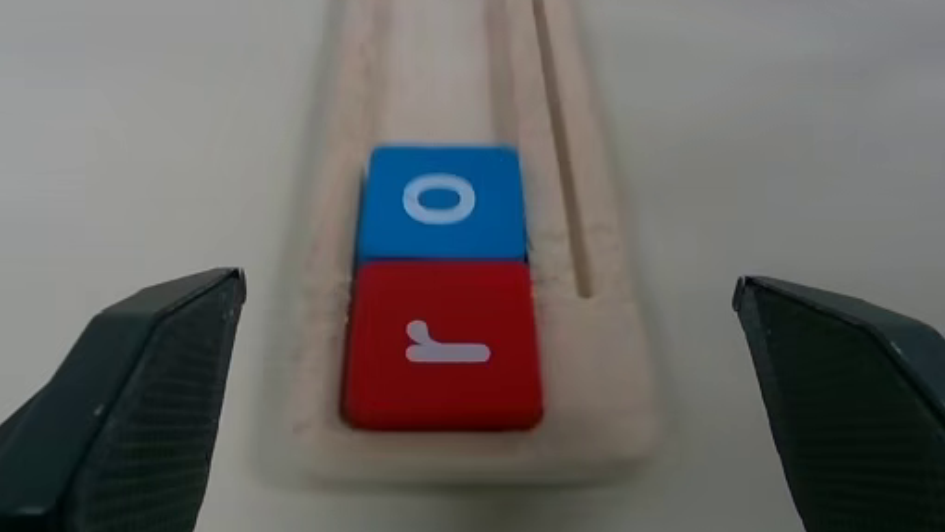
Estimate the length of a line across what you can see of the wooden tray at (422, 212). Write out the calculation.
Physical size ≈ 7.4 cm
Edge pixels: (293, 212), (623, 212)
Size in pixels = 623 − 293 = 330 px
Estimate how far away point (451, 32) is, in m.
0.212
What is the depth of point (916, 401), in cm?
6.6
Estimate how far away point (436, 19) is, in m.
0.217
